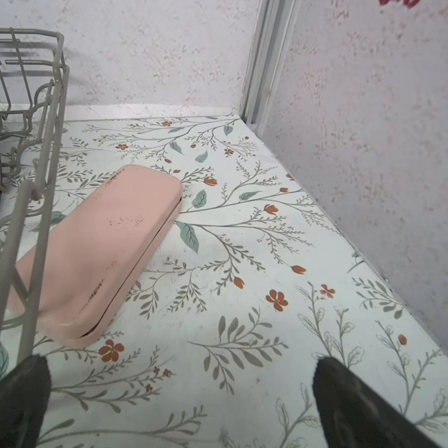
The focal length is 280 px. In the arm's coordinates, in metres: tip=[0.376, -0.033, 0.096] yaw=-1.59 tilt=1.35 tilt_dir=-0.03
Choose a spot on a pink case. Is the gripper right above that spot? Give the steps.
Pink case: at (103, 243)
Spot straight below the gripper: (172, 445)
Gap right in the picture ≈ -0.052 m
Gap up in the picture ≈ 0.102 m
Picture right, in the arm's axes = (cos(yaw), sin(yaw)) = (cos(-1.59), sin(-1.59)) = (-0.019, -1.000)
Picture up, in the arm's axes = (-sin(yaw), cos(yaw)) = (1.000, -0.019)
Move = gap right × picture right + gap up × picture up = -0.052 × (-0.019, -1.000) + 0.102 × (1.000, -0.019) = (0.103, 0.050) m
Goal = tip + move = (0.376, -0.033) + (0.103, 0.050) = (0.479, 0.017) m
Distance to move = √(0.103² + 0.050²) = 0.114 m
Lined up (within 0.02 m)? 0.114 ≥ 0.02, so no
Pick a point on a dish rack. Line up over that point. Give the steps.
Dish rack: at (15, 58)
Spot straight below the gripper: (172, 445)
Gap right in the picture ≈ -0.225 m
Gap up in the picture ≈ 0.386 m
Picture right, in the arm's axes = (cos(yaw), sin(yaw)) = (cos(-1.59), sin(-1.59)) = (-0.019, -1.000)
Picture up, in the arm's axes = (-sin(yaw), cos(yaw)) = (1.000, -0.019)
Move = gap right × picture right + gap up × picture up = -0.225 × (-0.019, -1.000) + 0.386 × (1.000, -0.019) = (0.390, 0.218) m
Goal = tip + move = (0.376, -0.033) + (0.390, 0.218) = (0.766, 0.185) m
Distance to move = √(0.390² + 0.218²) = 0.447 m
Lined up before moving (within 0.02 m)? 0.447 ≥ 0.02, so no
